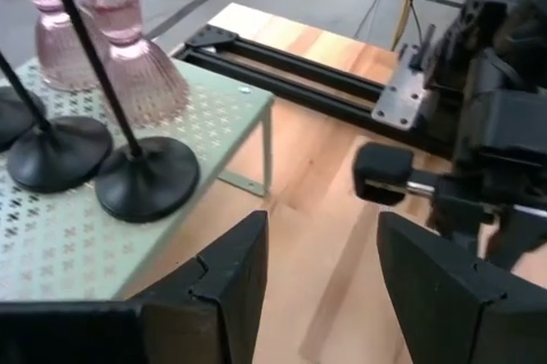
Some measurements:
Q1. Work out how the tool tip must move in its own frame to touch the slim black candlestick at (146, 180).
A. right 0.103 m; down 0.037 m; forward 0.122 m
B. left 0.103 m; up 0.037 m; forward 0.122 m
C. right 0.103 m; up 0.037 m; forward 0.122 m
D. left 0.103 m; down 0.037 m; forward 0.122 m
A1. D

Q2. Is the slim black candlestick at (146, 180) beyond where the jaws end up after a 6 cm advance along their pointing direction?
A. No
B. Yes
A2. B

